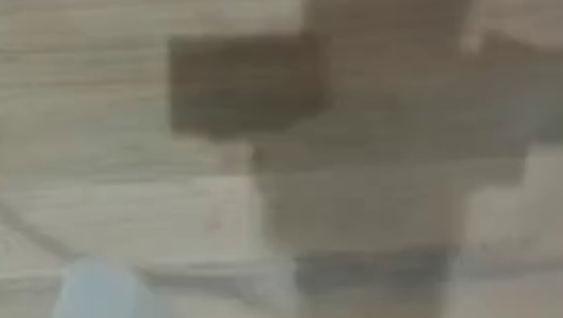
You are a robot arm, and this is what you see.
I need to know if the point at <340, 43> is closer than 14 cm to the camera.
no
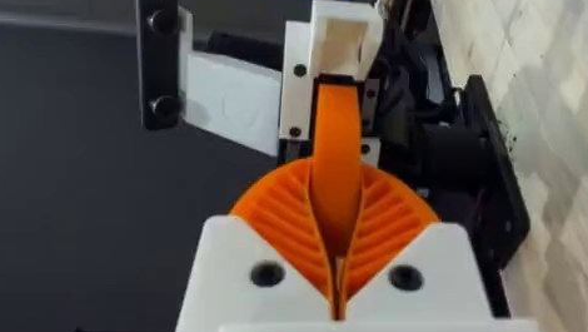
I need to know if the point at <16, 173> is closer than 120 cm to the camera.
no
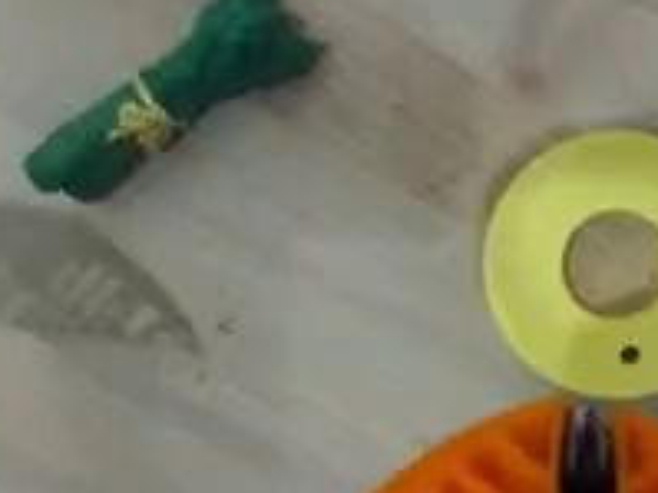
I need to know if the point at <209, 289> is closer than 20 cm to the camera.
no
